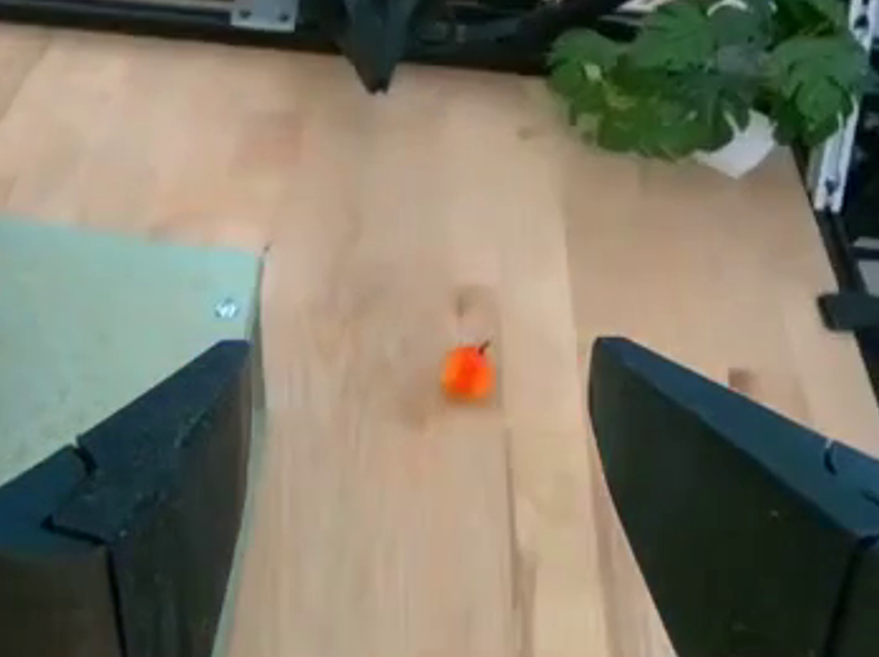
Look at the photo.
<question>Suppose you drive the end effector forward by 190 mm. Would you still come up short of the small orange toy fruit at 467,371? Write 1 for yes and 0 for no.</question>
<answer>1</answer>
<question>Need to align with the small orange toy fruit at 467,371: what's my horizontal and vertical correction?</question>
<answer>62 mm right, 186 mm down</answer>
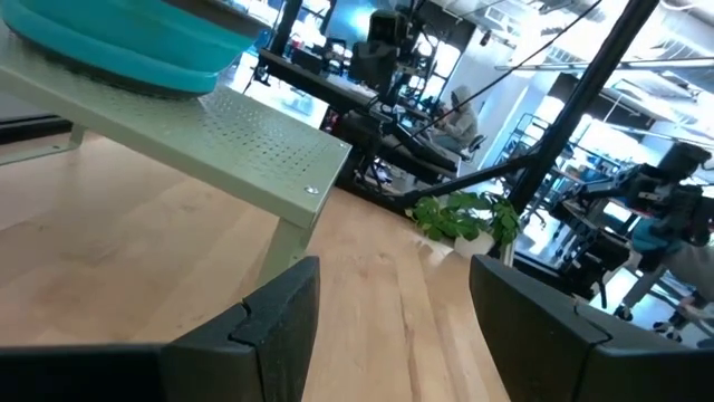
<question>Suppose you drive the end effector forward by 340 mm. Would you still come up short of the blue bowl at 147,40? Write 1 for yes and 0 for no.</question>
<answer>0</answer>
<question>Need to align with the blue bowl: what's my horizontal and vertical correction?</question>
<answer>148 mm left, 76 mm up</answer>
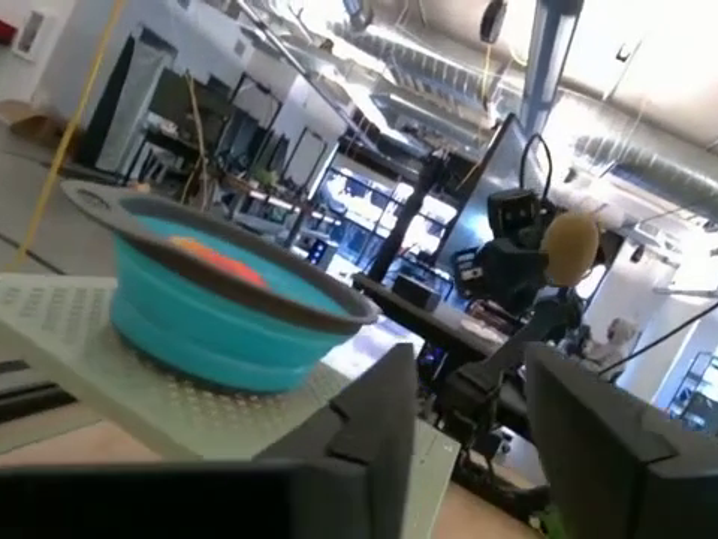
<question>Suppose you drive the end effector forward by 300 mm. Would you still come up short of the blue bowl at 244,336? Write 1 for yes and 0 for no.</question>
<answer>0</answer>
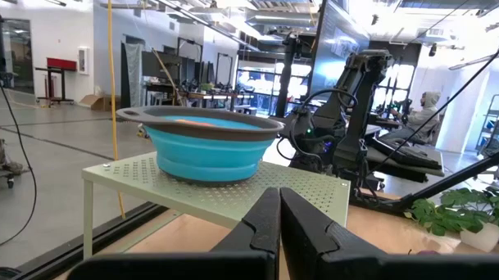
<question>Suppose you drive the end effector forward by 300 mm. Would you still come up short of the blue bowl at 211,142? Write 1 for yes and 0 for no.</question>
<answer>0</answer>
